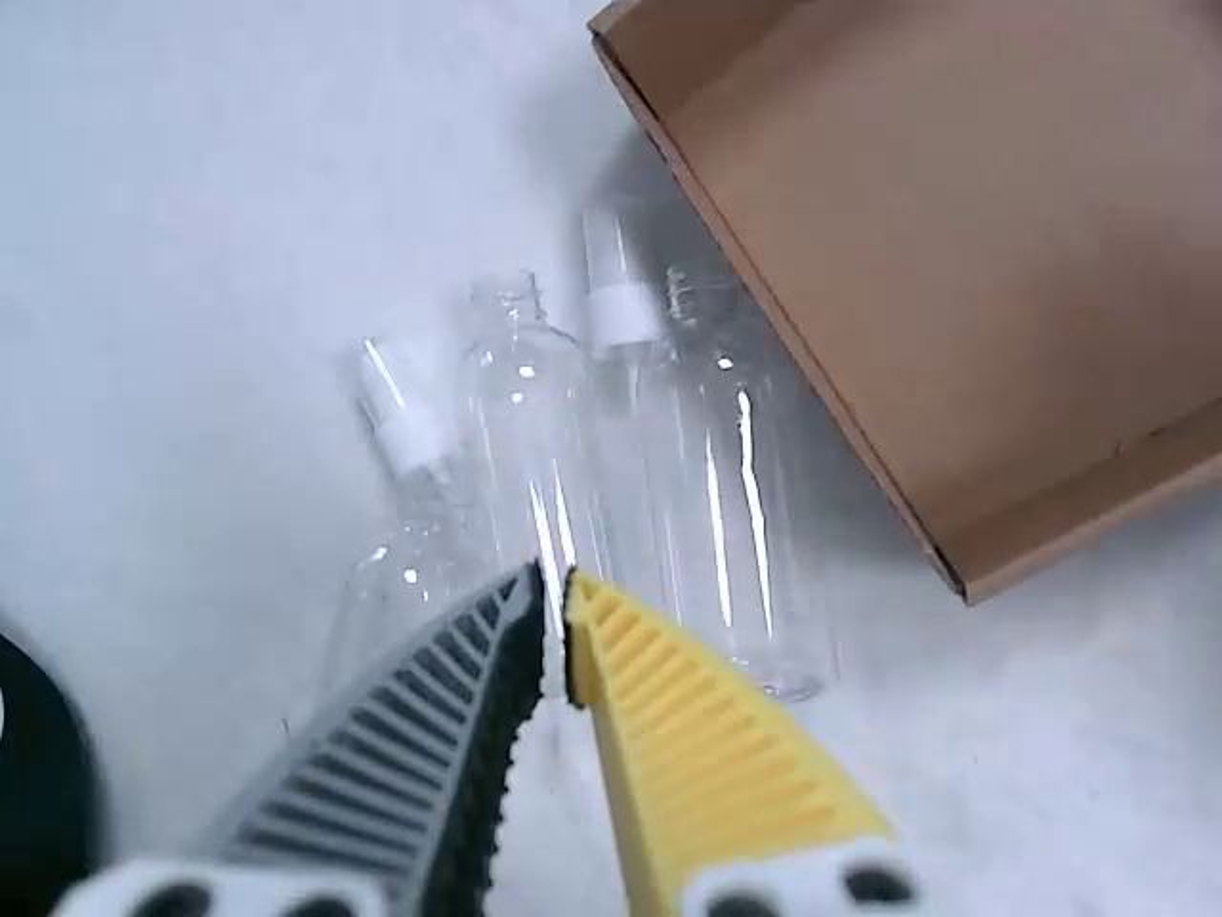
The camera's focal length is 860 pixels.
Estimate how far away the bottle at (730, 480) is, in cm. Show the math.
True size ≈ 4.3 cm
Edges: (649, 488), (800, 475)
Apparent size = √((800 - 649)² + (488 - 475)²) = 152 px
Distance from the camera = focal length · true size / apparent size = 860 · 4.3 / 152 = 24.3 cm
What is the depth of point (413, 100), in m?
0.270
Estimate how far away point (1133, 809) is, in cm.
22.1
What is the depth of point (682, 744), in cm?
9.8
